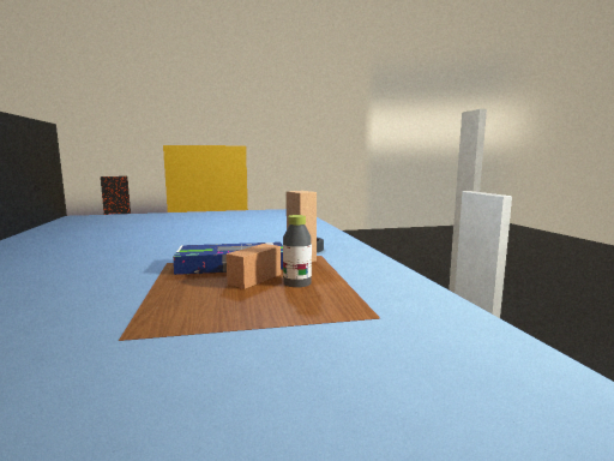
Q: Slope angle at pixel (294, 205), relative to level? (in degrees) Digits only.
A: 90
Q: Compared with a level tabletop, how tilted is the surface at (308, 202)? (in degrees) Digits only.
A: 90
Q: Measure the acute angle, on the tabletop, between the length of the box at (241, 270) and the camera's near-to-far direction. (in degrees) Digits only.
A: 35
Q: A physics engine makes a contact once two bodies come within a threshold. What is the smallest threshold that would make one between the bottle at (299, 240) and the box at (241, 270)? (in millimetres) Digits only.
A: 29
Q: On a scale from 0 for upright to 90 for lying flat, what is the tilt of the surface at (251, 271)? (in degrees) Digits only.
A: 0
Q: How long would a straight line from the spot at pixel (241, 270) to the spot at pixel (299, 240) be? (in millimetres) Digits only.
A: 112
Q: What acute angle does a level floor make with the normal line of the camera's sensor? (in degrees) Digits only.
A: 11
